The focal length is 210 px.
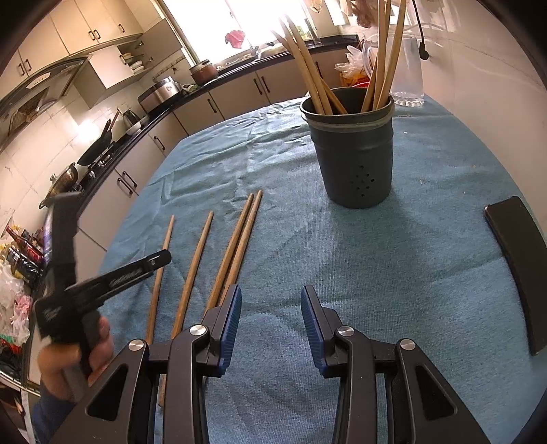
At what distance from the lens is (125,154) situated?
944mm

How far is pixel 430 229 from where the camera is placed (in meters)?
0.150

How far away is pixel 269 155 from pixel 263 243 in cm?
16.6

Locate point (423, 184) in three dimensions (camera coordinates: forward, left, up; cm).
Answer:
(17.9, -16.8, 5.6)

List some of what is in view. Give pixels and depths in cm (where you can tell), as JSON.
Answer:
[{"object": "clear glass jug", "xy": [407, 68]}, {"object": "black phone", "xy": [516, 266]}, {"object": "dark holder", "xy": [356, 161], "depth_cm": 15.1}, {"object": "single chopstick", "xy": [195, 266], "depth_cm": 22.2}]

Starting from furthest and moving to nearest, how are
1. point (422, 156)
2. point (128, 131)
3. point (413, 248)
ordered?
1. point (128, 131)
2. point (422, 156)
3. point (413, 248)

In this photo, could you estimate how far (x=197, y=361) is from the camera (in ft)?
0.213

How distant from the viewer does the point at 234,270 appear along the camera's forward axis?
198 mm

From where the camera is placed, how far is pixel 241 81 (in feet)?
3.673

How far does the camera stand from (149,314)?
205mm

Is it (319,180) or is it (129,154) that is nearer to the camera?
(319,180)

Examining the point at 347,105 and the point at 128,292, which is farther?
the point at 128,292

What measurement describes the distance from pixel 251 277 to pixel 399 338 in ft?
0.451

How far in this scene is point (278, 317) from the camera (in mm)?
160

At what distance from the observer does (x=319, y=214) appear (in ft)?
0.683

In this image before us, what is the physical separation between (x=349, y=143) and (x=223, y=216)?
0.175 metres

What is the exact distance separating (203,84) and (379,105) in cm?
187.3

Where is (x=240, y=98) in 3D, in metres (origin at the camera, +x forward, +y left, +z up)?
(1.230, 0.206, 0.961)
